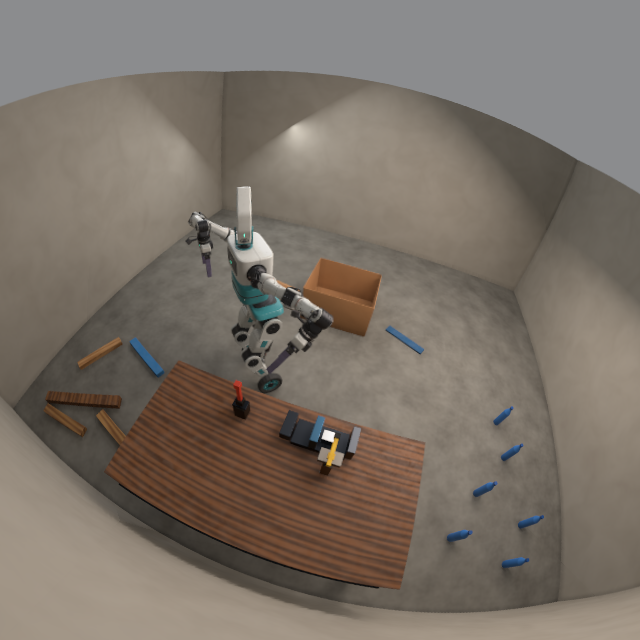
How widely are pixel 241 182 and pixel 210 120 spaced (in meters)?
1.18

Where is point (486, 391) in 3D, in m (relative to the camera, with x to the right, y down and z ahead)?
(1.708, 0.734, 2.652)

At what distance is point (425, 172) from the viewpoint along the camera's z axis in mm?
3513

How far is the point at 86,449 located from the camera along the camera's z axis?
1683 millimetres

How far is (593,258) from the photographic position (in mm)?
2247

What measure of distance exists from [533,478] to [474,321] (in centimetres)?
206.8

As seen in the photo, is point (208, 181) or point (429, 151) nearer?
point (429, 151)

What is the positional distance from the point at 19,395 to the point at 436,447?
12.871ft

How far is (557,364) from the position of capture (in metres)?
2.61

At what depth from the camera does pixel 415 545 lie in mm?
1584

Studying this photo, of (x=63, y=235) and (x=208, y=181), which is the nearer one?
(x=63, y=235)

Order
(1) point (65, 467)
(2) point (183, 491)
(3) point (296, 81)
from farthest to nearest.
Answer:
(3) point (296, 81)
(1) point (65, 467)
(2) point (183, 491)

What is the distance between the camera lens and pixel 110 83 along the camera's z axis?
1.68 meters

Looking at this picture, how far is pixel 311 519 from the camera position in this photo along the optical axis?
40.98 inches

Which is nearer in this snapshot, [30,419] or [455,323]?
[30,419]

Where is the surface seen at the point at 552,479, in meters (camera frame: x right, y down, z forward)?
(2.230, 1.530, 1.929)

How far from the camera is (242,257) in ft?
5.00

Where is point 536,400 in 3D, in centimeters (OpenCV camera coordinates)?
(242.0, 90.0, 261.3)

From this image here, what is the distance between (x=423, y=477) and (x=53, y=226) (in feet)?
12.61

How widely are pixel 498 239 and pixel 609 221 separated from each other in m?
1.85

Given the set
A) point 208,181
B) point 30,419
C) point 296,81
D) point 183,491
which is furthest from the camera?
point 208,181

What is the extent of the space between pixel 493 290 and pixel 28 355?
5.98 metres

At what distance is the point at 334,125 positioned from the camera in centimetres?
342.8
